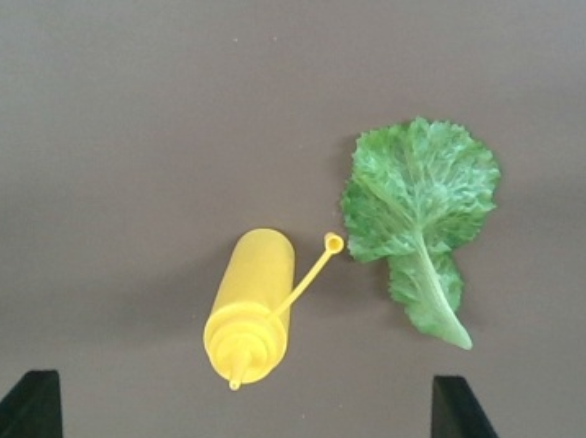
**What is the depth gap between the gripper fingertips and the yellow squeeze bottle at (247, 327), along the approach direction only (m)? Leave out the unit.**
0.176

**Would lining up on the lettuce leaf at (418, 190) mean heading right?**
Yep

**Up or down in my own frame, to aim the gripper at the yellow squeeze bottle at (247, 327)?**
down

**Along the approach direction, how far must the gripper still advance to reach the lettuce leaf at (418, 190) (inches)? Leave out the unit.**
11.7

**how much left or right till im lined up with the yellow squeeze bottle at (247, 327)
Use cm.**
left 1.2

